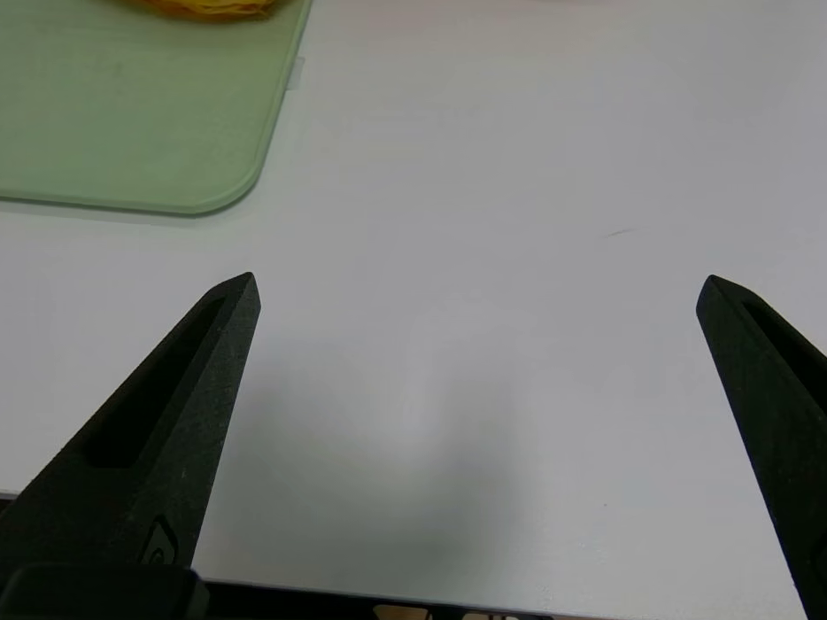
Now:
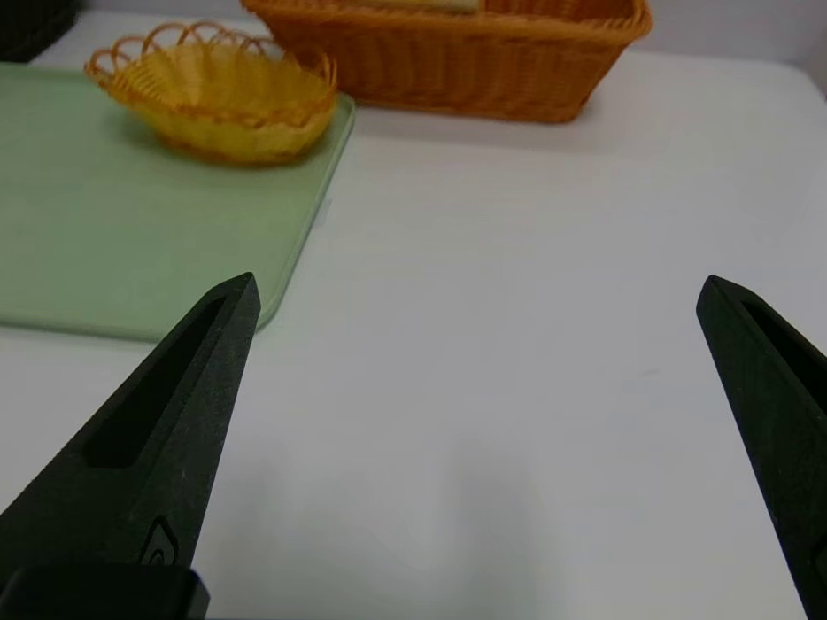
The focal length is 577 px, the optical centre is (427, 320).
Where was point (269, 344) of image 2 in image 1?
[254, 212]
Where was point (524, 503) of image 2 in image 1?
[498, 353]
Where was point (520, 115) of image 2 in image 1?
out of view
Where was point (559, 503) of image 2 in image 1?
[528, 352]
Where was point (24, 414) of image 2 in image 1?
[26, 285]
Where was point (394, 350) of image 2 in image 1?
[376, 215]
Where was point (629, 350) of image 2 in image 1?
[599, 212]
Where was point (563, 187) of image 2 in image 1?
[543, 42]
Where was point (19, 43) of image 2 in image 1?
out of view
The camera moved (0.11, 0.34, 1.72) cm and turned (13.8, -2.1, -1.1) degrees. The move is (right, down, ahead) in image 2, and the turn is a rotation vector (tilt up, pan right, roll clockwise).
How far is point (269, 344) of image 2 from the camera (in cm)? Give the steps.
In image 1: (254, 212)
Lens distortion: small
With the camera's turn undone = (254, 212) rotated by (-13.8, 2.1, 1.1) degrees = (280, 350)
Shift in x = 280 − 269 = 11 px
Pixels from centre = 280 − 427 = -147 px
Depth = (focal length × move right − pixels from centre × move ahead) / shift = (577 × 0.11 − (-147) × 1.72) / 11 = (63.47 − (-252.84)) / 11 = 316.31 / 11 = 28.8 cm
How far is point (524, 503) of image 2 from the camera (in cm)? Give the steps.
In image 1: (498, 353)
Lens distortion: small
With the camera's turn undone = (498, 353) rotated by (-13.8, 2.1, 1.1) degrees = (521, 499)
Shift in y = 499 − 503 = -4 px, too small to triangulate
Depth by eye ≈ 24.0 cm
